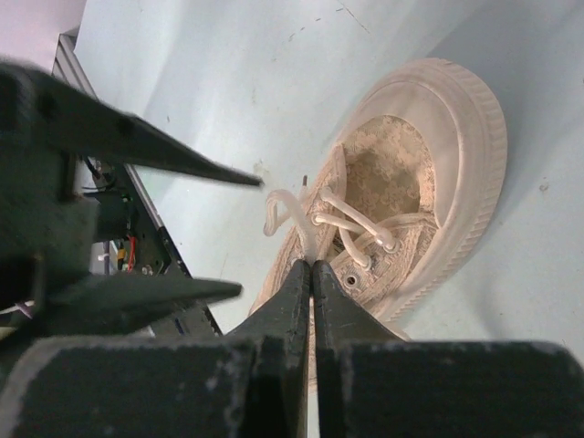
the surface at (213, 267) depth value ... 41.3 cm.
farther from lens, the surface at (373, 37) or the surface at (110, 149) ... The surface at (373, 37).
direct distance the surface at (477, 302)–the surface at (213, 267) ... 26.5 cm.
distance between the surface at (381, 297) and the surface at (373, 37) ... 17.0 cm.
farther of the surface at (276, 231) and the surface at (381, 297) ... The surface at (276, 231).
